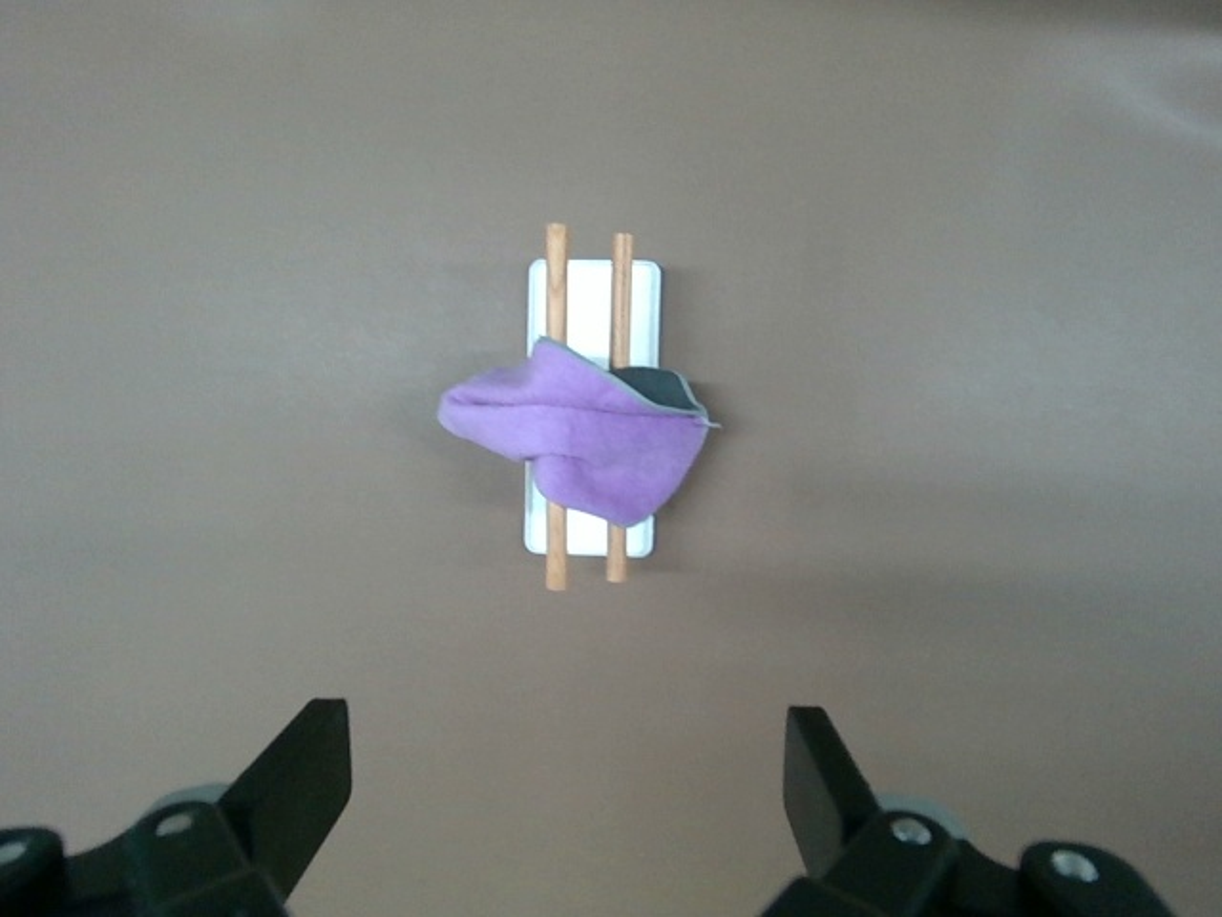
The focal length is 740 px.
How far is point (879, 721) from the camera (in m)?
0.621
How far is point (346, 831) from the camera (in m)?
0.652
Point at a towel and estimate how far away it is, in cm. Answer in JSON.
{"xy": [613, 440], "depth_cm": 49.4}
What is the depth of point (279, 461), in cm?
62.9
